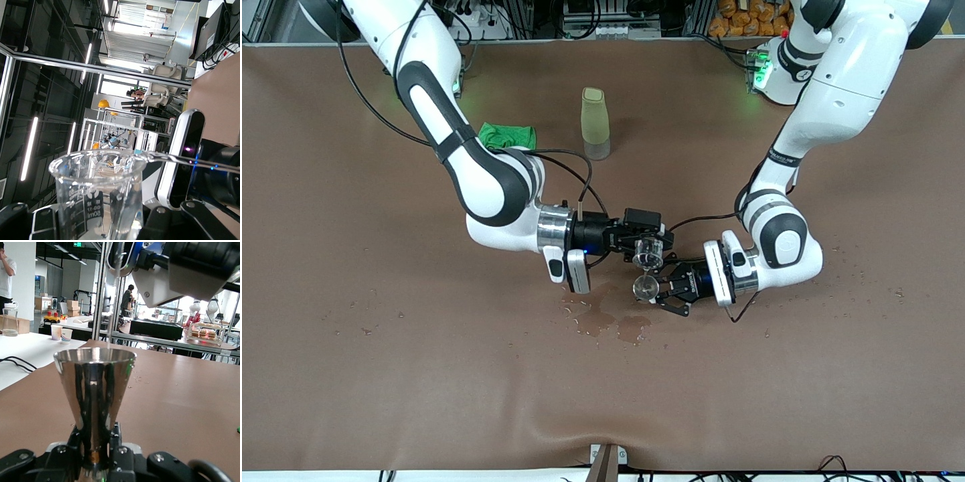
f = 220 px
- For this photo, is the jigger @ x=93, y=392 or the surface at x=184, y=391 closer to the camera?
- The jigger @ x=93, y=392, I think.
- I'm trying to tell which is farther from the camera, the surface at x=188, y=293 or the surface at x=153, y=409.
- The surface at x=153, y=409, I'd say.
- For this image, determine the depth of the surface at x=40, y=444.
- Roughly 0.401 m.
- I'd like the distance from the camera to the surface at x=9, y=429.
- It's about 0.427 m away.
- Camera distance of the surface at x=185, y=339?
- Looks like 2.239 m.
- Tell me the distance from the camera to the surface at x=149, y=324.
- Approximately 1.992 m.
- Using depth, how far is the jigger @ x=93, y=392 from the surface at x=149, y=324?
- Just about 1.938 m.
